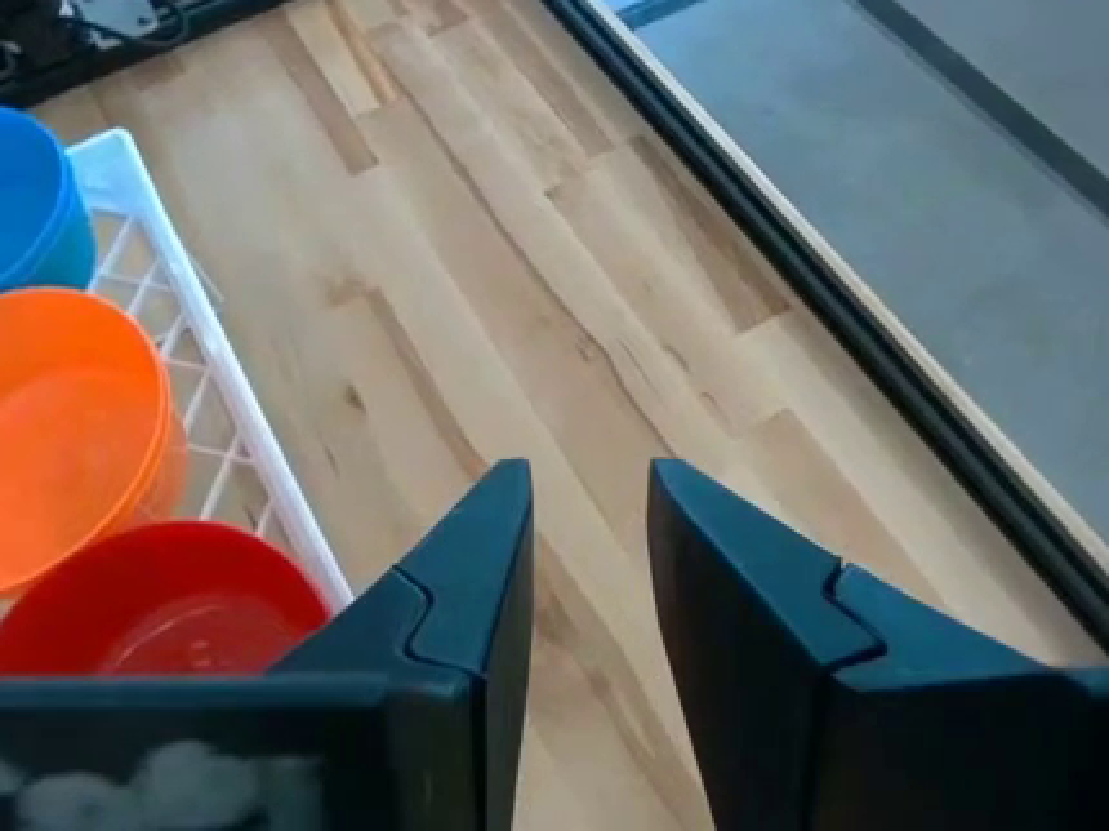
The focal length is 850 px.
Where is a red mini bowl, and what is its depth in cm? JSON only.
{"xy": [179, 600], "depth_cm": 29.7}
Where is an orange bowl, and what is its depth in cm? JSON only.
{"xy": [6, 458], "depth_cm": 33.4}
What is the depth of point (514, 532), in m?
0.08
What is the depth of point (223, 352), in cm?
36.1
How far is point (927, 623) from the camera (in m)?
0.07
